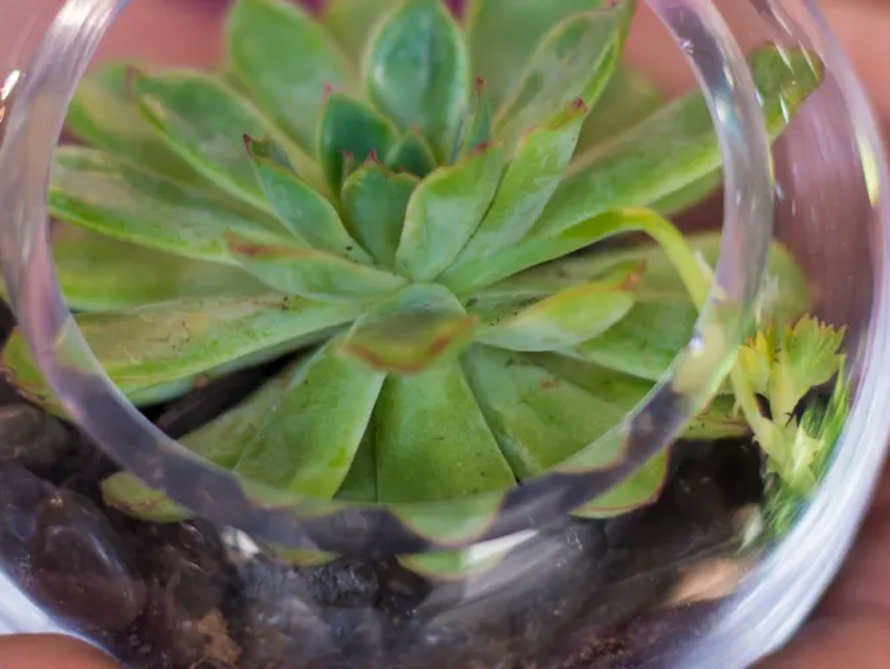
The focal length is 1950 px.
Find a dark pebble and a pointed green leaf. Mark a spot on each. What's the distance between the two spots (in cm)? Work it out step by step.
Dark pebble: pixel (59, 550), depth ~ 19.9 cm
Pointed green leaf: pixel (659, 280), depth ~ 20.7 cm
Offset in the image plane ~ 6.8 cm
Depth offset = 20.7 - 19.9 = 0.8 cm
Distance = sqrt(offset in the image plane**2 + depth offset**2) = sqrt(6.8**2 + 0.8**2) = 6.8 cm
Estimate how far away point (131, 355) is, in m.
0.194
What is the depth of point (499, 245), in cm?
20.4
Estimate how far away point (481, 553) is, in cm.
18.6
